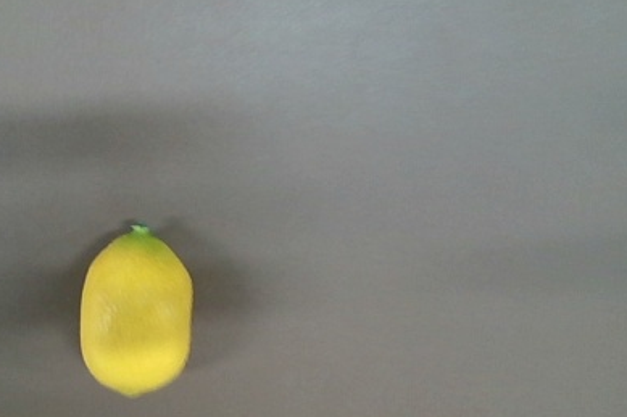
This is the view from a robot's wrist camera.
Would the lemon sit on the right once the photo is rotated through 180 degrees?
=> yes
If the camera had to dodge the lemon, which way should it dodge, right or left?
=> right
